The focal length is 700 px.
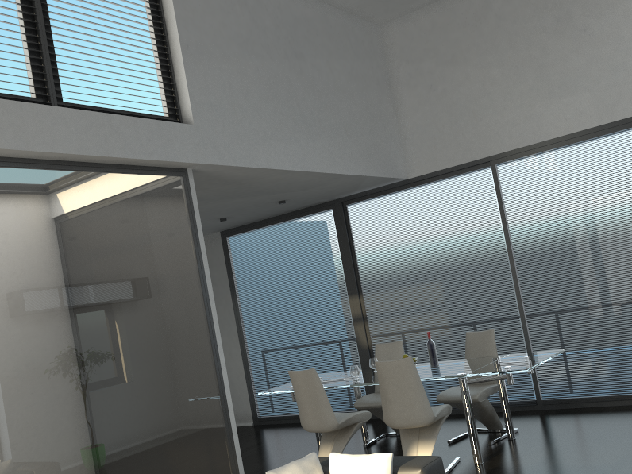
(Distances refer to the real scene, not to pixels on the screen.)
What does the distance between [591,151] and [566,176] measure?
1.10 feet

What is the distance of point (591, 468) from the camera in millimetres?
4989

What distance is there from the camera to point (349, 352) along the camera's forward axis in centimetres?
859

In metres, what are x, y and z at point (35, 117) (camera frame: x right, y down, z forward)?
(-1.69, -0.72, 4.27)

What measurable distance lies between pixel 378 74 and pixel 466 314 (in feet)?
9.35

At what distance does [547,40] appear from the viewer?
711 cm

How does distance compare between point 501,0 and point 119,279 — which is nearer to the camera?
point 119,279

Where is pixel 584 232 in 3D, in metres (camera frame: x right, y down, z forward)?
(2.64, -0.04, 6.94)

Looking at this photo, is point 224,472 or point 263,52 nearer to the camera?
point 224,472

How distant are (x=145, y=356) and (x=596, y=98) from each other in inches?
192

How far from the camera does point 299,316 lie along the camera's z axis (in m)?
9.03

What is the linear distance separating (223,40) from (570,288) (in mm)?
4112

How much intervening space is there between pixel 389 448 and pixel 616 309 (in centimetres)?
257

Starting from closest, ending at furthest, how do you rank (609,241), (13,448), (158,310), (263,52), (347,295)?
(13,448)
(158,310)
(263,52)
(609,241)
(347,295)

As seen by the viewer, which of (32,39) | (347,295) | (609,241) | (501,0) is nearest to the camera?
(32,39)

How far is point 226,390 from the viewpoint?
529 centimetres

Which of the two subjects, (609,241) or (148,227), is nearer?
(148,227)

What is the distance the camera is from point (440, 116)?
7.81 m

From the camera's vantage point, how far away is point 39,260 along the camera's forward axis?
4257 millimetres

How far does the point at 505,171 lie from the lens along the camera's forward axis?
7400 mm

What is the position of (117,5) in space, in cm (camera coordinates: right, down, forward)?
(-145, -169, 521)

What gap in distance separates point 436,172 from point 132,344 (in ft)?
14.2

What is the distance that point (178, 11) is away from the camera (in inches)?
216
